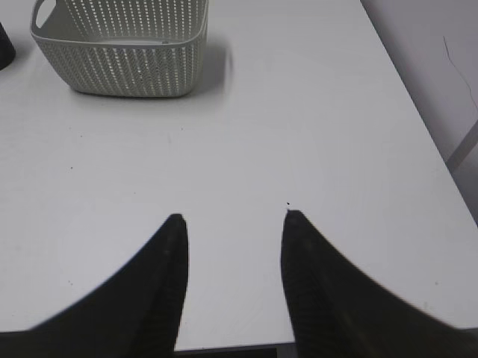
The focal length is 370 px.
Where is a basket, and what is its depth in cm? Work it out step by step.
Position in the image: (110, 48)
Opposite edges: (40, 48), (204, 48)
Apparent size = 204 - 40 = 164 px
Real size ≈ 18.8 cm
Depth = focal length × real size / apparent size = 370 × 18.8 / 164 = 42.4 cm
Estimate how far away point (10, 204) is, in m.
0.386
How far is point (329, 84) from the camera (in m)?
0.505
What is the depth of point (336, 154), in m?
0.429
